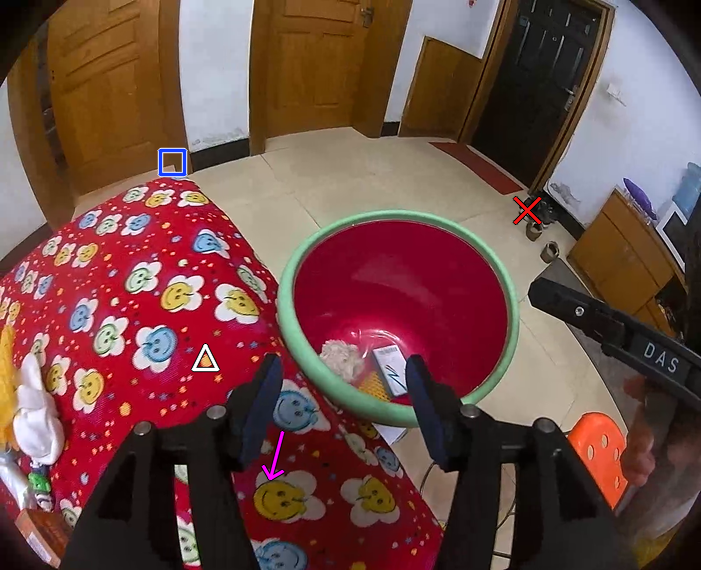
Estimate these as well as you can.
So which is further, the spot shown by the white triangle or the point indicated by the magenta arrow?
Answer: the spot shown by the white triangle
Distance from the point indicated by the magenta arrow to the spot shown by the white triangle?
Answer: around 87 millimetres
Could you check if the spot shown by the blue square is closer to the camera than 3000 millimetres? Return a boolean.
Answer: true
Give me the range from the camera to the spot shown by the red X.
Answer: around 1411 millimetres
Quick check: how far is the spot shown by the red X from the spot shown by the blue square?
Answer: around 2240 millimetres
